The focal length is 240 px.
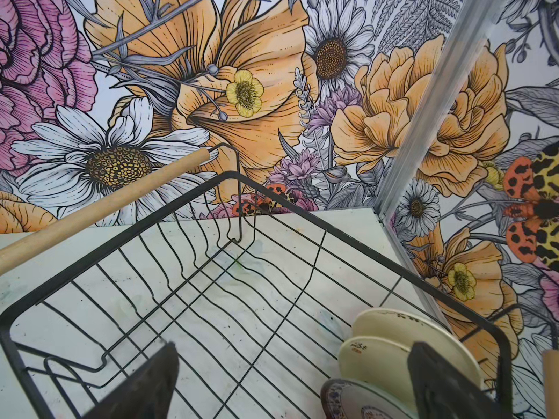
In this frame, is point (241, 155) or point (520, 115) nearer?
point (520, 115)

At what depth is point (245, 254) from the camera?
1.562ft

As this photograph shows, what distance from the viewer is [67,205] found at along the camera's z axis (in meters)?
0.473

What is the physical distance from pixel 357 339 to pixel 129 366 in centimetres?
32.0

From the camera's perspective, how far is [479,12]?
13.36 inches

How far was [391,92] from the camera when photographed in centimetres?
42.4

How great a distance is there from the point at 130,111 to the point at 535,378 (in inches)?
27.40

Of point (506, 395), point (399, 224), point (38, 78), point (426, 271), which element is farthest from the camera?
point (399, 224)

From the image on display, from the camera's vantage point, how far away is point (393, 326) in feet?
0.869

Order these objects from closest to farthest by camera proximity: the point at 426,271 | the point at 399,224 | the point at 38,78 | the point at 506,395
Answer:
the point at 506,395 < the point at 38,78 < the point at 426,271 < the point at 399,224

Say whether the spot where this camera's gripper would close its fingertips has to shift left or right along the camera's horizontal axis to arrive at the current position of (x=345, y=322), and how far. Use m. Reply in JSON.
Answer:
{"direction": "right", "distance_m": 0.105}

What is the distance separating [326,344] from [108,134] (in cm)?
46.8

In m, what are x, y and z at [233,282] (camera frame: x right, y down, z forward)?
(-0.083, 0.128, 0.433)

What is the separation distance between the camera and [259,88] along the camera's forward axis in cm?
38.7

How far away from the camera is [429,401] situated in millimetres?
72

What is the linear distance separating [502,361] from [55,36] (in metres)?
0.611

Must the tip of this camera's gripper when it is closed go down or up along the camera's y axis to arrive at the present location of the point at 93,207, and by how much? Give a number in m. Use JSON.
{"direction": "up", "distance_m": 0.057}

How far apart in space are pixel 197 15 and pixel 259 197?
1.021ft

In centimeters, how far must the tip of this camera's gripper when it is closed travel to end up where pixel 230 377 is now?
29.9

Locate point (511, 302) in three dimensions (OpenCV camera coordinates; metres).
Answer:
(0.351, 0.131, 0.325)

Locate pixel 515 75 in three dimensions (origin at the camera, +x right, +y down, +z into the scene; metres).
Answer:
(0.328, -0.174, 0.315)

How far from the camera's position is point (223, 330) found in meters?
0.374

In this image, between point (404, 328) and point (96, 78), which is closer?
point (404, 328)

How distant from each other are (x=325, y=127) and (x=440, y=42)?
219 millimetres

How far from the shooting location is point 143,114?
1.268 feet

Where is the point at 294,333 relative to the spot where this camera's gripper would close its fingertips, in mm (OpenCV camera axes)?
(21, 136, 282)

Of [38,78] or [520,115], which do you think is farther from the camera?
[38,78]
